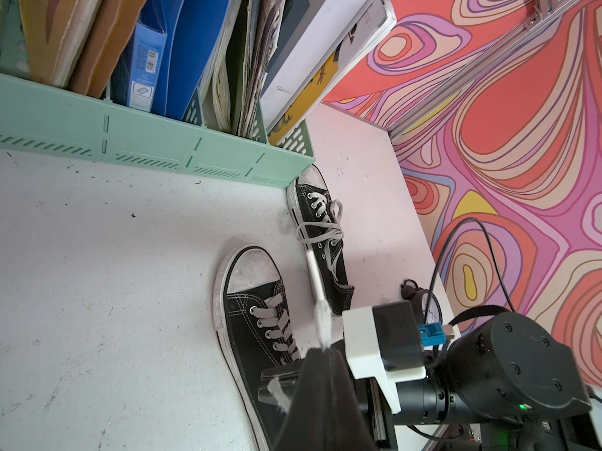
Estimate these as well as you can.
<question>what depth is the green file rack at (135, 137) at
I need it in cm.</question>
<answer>27.2 centimeters</answer>
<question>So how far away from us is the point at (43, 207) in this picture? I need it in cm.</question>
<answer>25.5 centimeters</answer>
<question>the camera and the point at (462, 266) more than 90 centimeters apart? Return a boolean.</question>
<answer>false</answer>
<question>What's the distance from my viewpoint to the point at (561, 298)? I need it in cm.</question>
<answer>52.7 centimeters</answer>
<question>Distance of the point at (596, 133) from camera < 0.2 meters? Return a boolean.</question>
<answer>false</answer>
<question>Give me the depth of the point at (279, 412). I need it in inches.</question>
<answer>11.0 inches</answer>
